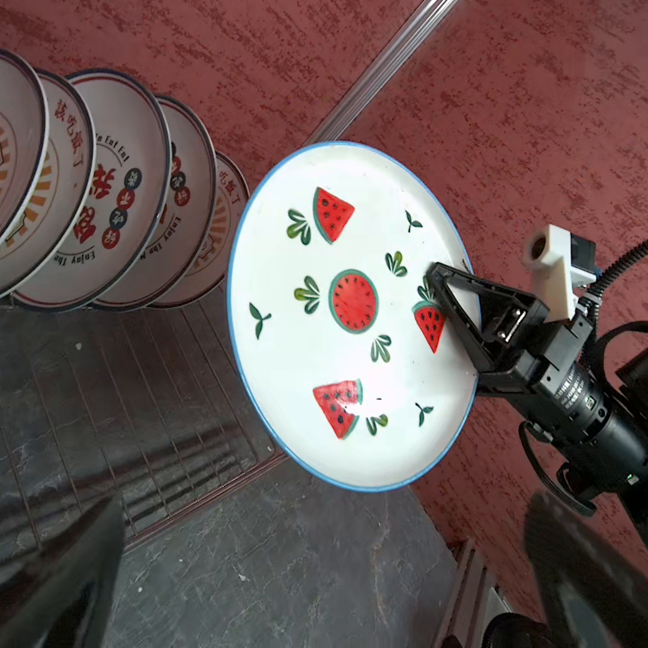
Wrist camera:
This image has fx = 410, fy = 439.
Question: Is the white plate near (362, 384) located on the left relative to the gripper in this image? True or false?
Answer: false

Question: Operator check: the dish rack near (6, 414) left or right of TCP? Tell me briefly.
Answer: Left for the dish rack.

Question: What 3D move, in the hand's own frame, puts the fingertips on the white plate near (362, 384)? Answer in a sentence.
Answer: The gripper should go 2.5 cm to the right, 7.9 cm down and 13.9 cm forward.

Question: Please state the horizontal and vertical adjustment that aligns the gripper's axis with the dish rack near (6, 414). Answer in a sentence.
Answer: Move the gripper 23.6 cm to the left and 12.8 cm down.

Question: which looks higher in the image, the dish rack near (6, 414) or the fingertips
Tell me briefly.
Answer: In the image, the dish rack near (6, 414) appears higher than the fingertips.

